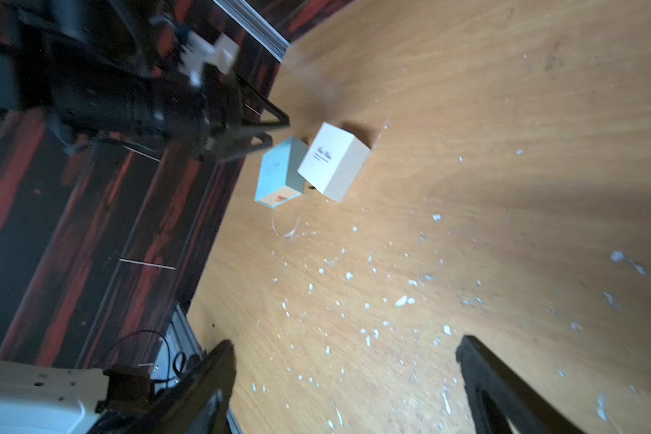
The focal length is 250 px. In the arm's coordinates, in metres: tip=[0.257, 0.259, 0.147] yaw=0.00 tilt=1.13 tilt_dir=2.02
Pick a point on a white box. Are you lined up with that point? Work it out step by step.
White box: at (336, 156)
Where the gripper would land if it went straight down: (466, 353)
Offset right in the image: about -0.101 m
Offset up in the image: about 0.204 m
Image right, in the arm's axes = (cos(yaw), sin(yaw)) = (cos(0.00), sin(0.00)) = (1.000, 0.000)
Image up, in the arm's axes = (-sin(yaw), cos(yaw)) = (0.000, 1.000)
Move = offset right * image right + offset up * image up = -0.101 * (1.000, 0.000) + 0.204 * (0.000, 1.000) = (-0.101, 0.204) m
Goal = tip + move = (0.257, 0.259) + (-0.101, 0.204) = (0.156, 0.463) m
Length of the move = sqrt((-0.101)^2 + 0.204^2) = 0.228 m
Lined up (within 0.02 m)? 0.228 >= 0.02, so no
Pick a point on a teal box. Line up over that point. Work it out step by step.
Teal box: at (281, 182)
Where the gripper would land if it went straight down: (466, 353)
Offset right in the image: about -0.222 m
Offset up in the image: about 0.222 m
Image right, in the arm's axes = (cos(yaw), sin(yaw)) = (cos(0.00), sin(0.00)) = (1.000, 0.000)
Image up, in the arm's axes = (-sin(yaw), cos(yaw)) = (0.000, 1.000)
Move = offset right * image right + offset up * image up = -0.222 * (1.000, 0.000) + 0.222 * (0.000, 1.000) = (-0.222, 0.222) m
Goal = tip + move = (0.257, 0.259) + (-0.222, 0.222) = (0.035, 0.481) m
Length of the move = sqrt((-0.222)^2 + 0.222^2) = 0.314 m
Lined up before moving (within 0.02 m)? 0.314 >= 0.02, so no
